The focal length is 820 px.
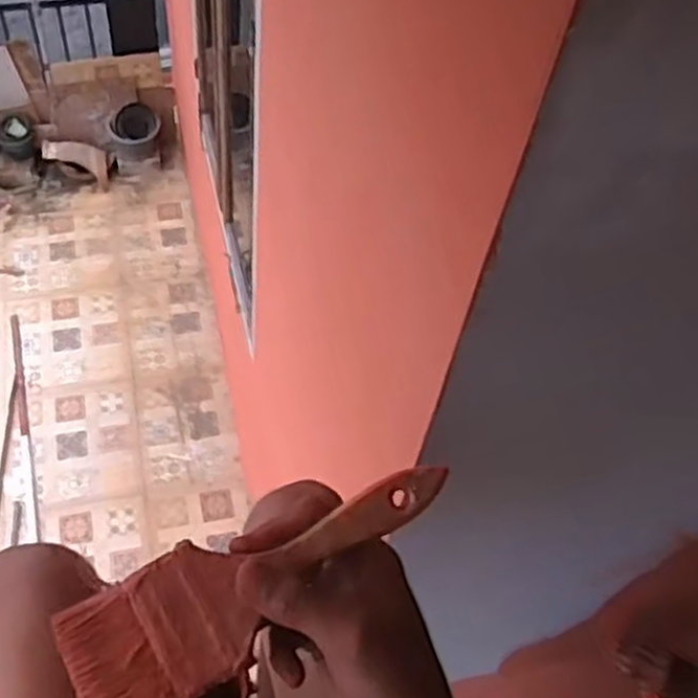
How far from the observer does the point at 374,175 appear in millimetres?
1426

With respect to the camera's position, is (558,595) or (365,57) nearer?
(365,57)

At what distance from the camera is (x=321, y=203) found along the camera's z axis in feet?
5.045

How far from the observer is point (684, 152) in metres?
1.219

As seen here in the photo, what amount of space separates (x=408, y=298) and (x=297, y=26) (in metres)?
0.509

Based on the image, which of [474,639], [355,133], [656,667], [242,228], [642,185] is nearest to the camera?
[642,185]

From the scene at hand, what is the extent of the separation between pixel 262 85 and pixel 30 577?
3.870 ft

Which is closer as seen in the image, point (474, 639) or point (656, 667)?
point (656, 667)

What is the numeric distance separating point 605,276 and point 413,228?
0.326 m

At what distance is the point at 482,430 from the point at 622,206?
1.758ft

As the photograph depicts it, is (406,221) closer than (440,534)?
Yes

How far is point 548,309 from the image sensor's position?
1498mm

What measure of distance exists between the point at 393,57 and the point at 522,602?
1126 millimetres

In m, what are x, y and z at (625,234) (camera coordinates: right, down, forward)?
(0.436, -0.183, 1.350)

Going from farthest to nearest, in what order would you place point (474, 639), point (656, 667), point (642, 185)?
point (474, 639) > point (656, 667) > point (642, 185)

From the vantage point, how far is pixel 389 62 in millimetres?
1292

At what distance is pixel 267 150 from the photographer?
162.5cm

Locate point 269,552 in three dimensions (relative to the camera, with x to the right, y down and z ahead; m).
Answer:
(-0.039, 0.097, 0.396)

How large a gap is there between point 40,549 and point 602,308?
3.552ft

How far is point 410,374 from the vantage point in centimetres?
148.1

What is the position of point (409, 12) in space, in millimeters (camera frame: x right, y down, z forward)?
(90, -508, 1230)

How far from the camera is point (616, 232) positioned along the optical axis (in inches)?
53.23

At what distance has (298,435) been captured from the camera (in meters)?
1.838
